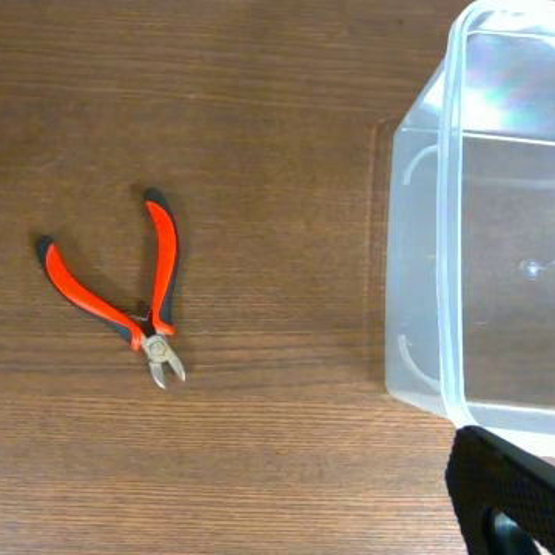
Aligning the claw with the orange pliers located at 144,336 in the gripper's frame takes 39mm to the left and 76mm down.
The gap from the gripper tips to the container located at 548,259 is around 283mm.
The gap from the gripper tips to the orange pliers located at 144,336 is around 181mm.
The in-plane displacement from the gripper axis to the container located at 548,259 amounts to 196mm to the right and 47mm down.
